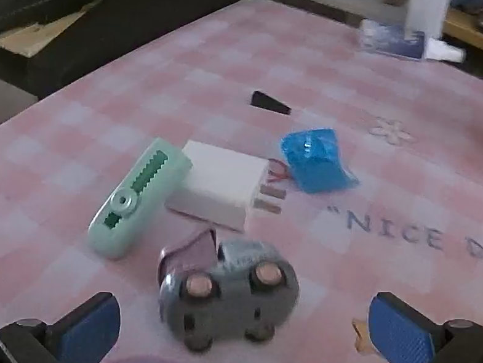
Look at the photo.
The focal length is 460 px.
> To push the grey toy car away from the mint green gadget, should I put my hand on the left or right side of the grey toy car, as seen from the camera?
left
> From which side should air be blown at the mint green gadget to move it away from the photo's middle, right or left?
right
